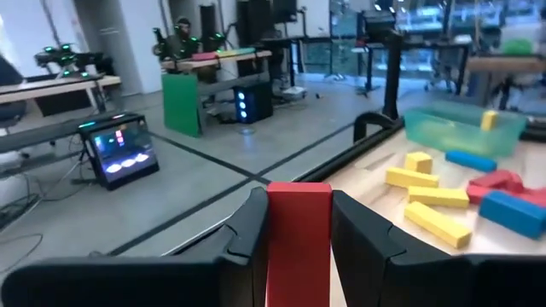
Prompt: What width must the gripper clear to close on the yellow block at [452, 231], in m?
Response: 0.028 meters

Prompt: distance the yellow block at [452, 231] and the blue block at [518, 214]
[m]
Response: 0.082 meters

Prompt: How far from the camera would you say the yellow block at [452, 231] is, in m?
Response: 0.320 meters

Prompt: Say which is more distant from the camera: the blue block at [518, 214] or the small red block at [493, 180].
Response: the small red block

